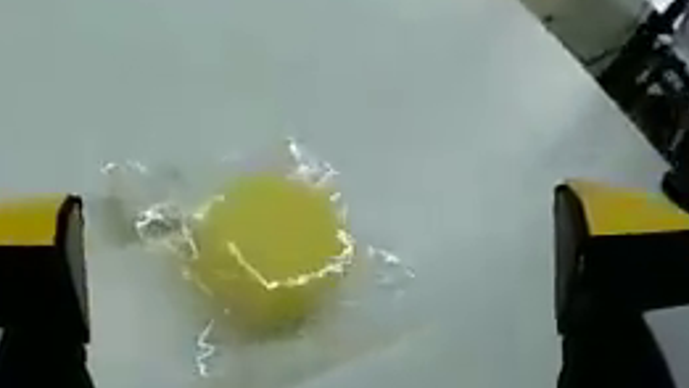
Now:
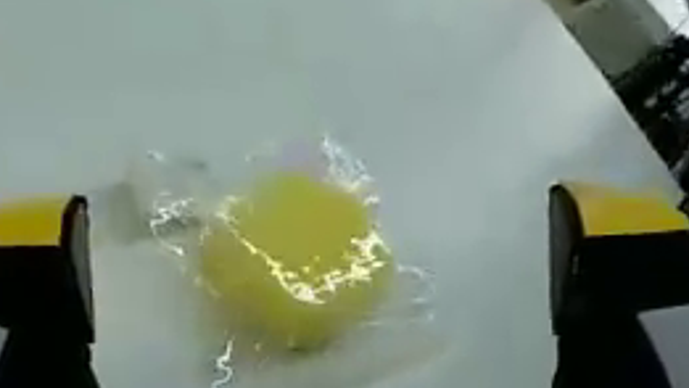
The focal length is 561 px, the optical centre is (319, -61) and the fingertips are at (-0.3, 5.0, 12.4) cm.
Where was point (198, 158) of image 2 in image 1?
[173, 167]
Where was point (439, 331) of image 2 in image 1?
[414, 308]
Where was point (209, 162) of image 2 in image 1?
[182, 170]
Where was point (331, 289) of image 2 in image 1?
[304, 274]
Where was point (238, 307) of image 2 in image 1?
[220, 295]
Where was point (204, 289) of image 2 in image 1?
[191, 281]
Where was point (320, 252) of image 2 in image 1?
[291, 243]
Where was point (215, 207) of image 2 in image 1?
[194, 209]
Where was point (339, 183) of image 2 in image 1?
[304, 181]
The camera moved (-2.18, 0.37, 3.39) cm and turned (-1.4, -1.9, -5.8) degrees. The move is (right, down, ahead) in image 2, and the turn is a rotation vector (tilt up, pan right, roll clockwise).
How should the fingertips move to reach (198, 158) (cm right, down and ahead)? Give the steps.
Match in image 1: (173, 167)
Lens distortion: too large to triangulate
Estimated depth ≈ 26.4 cm
Right of the camera ≈ -6.1 cm
Down from the camera ≈ 11.1 cm
From the fingertips = (right, down, depth) - fingertips = (-6.1, 11.1, 26.4) - (-0.3, 5.0, 12.4) = (-5.8, 6.1, 14.0) cm
Would closing now pinch that exact spot? no
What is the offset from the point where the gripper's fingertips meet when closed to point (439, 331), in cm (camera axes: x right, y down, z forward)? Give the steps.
Match in image 1: (414, 308)
Lens distortion: too large to triangulate
Estimated depth ≈ 25.1 cm
Right of the camera ≈ 6.7 cm
Down from the camera ≈ 21.8 cm
From the fingertips = (right, down, depth) - fingertips = (6.7, 21.8, 25.1) - (-0.3, 5.0, 12.4) = (7.0, 16.8, 12.7) cm
Would closing now pinch that exact spot? no
